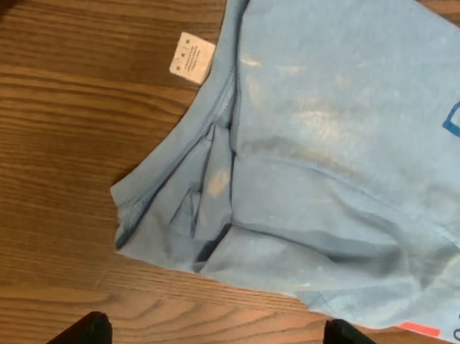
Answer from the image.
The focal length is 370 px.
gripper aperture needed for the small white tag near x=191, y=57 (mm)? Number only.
24
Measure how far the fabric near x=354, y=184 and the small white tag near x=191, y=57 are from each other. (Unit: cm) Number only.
14.4
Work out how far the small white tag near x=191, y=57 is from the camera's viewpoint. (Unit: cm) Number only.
23.7
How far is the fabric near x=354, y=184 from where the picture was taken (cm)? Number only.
26.3
